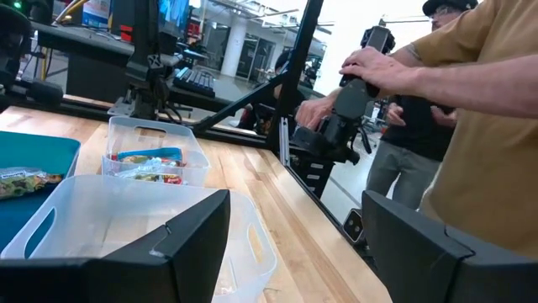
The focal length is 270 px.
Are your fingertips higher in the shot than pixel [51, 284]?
yes
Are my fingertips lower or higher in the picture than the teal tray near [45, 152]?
lower
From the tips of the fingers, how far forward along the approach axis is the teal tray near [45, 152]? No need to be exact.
25 centimeters
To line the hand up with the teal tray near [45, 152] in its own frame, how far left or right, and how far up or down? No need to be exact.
32 centimeters left and 7 centimeters down
